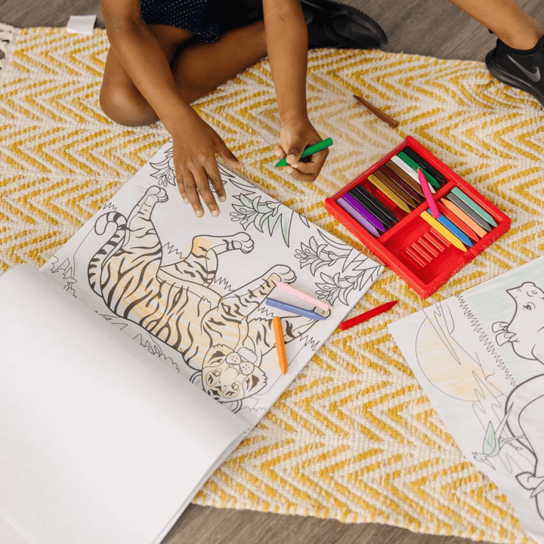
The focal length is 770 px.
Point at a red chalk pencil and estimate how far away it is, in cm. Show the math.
Location: (367, 315)
Edge pixels: (340, 327), (397, 301)
Apparent span = √((397 − 340)² + (327 − 301)²) = 63 px
True span ≈ 8.8 cm
Depth = focal length × true span ÷ apparent span = 770 × 8.8 ÷ 63 = 107.6 cm
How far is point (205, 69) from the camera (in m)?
1.212
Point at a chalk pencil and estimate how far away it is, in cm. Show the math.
Location: (280, 344)
Edge pixels: (276, 316), (284, 375)
Apparent span = √((284 − 276)² + (375 − 316)²) = 60 px
True span ≈ 8.1 cm
Depth = focal length × true span ÷ apparent span = 770 × 8.1 ÷ 60 = 104.0 cm
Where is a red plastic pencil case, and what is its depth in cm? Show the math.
Location: (417, 233)
Edge pixels: (337, 192), (477, 254)
Apparent span = √((477 − 337)² + (254 − 192)²) = 153 px
True span ≈ 21.8 cm
Depth = focal length × true span ÷ apparent span = 770 × 21.8 ÷ 153 = 109.7 cm
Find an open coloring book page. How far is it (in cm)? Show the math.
Location: (211, 281)
Edge pixels: (72, 239), (338, 323)
Apparent span = √((338 − 72)² + (323 − 239)²) = 279 px
True span ≈ 39.8 cm
Depth = focal length × true span ÷ apparent span = 770 × 39.8 ÷ 279 = 109.8 cm
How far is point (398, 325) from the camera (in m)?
1.080
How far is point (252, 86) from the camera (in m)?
1.232
